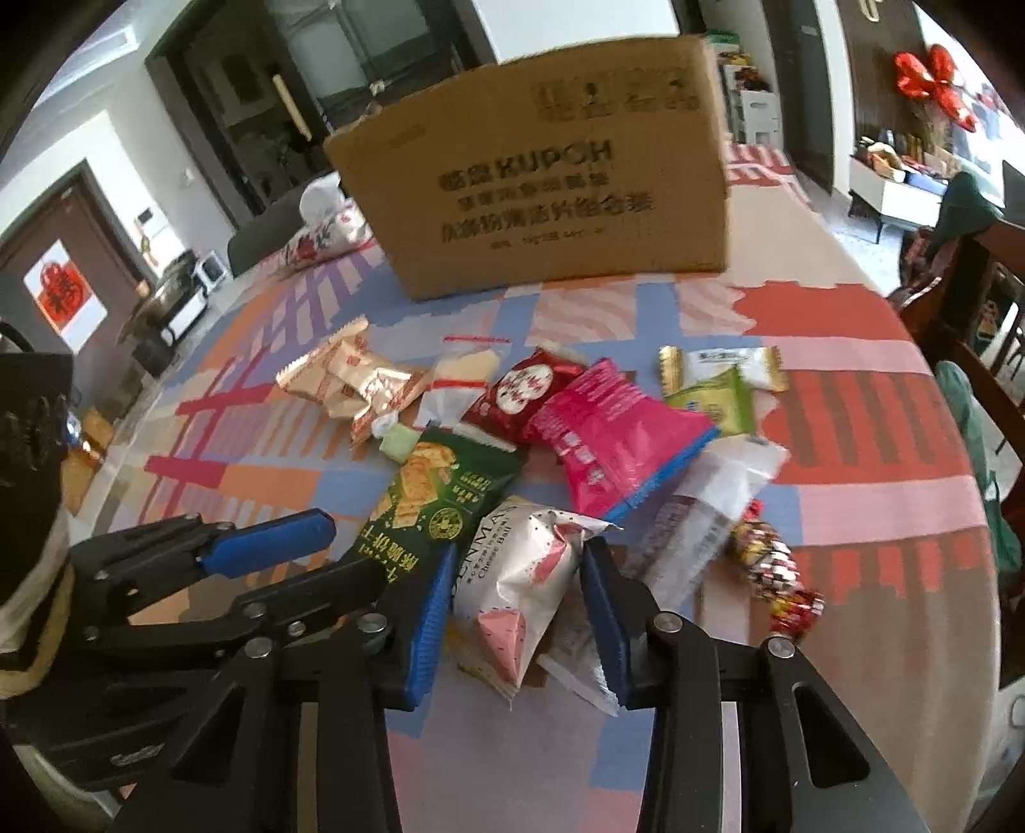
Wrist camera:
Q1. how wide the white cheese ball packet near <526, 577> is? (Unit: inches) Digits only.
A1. 1.2

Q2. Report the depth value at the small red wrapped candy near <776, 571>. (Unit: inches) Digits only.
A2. 3.6

